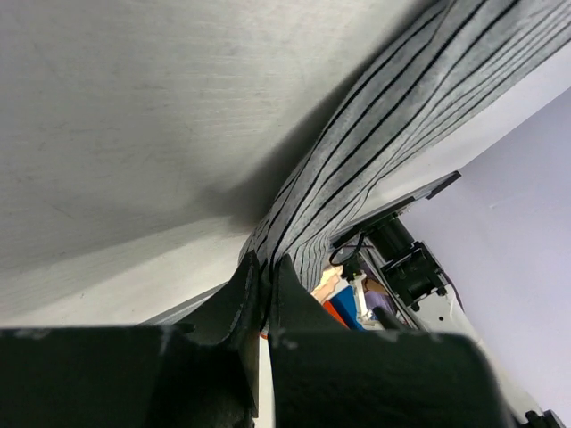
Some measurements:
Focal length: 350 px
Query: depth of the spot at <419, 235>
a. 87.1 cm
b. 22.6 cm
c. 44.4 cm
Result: a
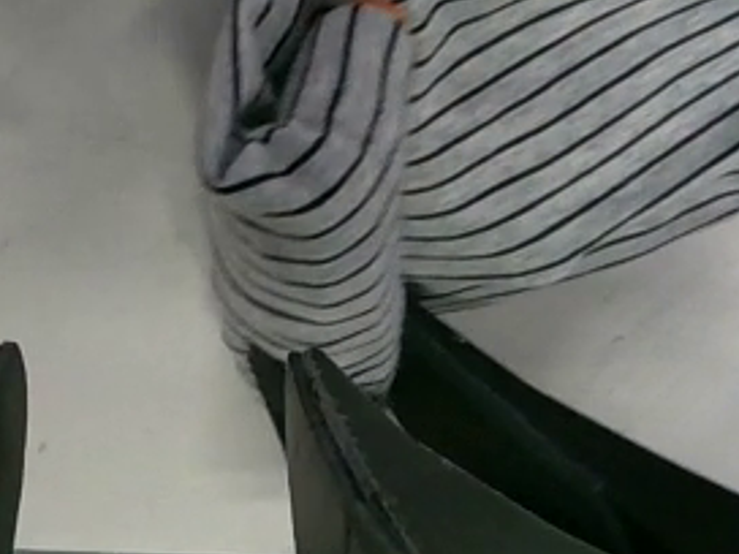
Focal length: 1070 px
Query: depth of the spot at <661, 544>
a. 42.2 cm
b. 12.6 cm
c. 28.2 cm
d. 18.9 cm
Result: d
